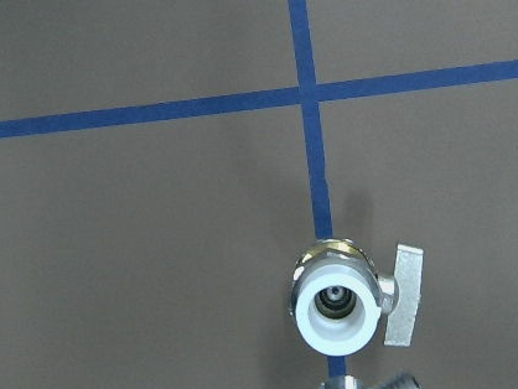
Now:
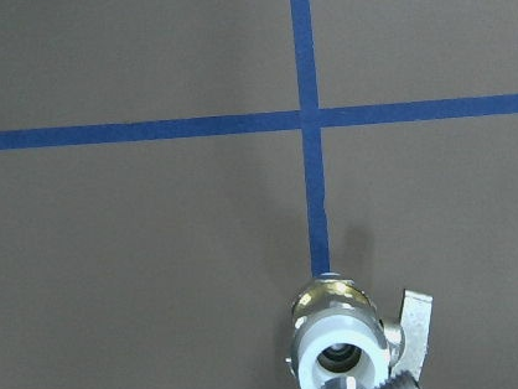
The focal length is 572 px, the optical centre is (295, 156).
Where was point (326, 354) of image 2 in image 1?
[322, 298]
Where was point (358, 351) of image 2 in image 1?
[353, 296]
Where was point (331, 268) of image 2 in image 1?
[333, 233]
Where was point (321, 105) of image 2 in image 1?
[318, 81]
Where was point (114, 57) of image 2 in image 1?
[127, 46]
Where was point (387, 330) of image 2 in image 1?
[381, 281]
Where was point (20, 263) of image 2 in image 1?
[49, 238]
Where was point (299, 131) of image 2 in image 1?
[298, 106]
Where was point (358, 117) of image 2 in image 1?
[353, 90]
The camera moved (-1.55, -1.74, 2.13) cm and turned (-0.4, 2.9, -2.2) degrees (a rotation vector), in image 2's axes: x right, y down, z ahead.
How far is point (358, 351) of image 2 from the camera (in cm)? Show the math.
Same point in image 1: (353, 296)
Lens distortion: small
With the camera's turn undone = (353, 296) rotated by (0.4, -2.9, 2.2) degrees = (319, 293)
Shift in y = 293 - 351 = -58 px
Pixels from centre = 293 - 156 = 137 px
Depth = (focal length · move down - pixels from centre · move ahead) / shift = (572 · (-1.74) - 137 · 2.13) / (-58) = (-995.28 - 291.81) / (-58) = -1287.09 / (-58) = 22.2 cm
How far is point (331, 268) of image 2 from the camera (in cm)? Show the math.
Same point in image 1: (333, 233)
Lens distortion: small
With the camera's turn undone = (333, 233) rotated by (0.4, -2.9, 2.2) degrees = (301, 230)
Shift in y = 230 - 268 = -38 px
Pixels from centre = 230 - 156 = 74 px
Depth = (focal length · move down - pixels from centre · move ahead) / shift = (572 · (-1.74) - 74 · 2.13) / (-38) = (-995.28 - 157.62) / (-38) = -1152.9 / (-38) = 30.3 cm
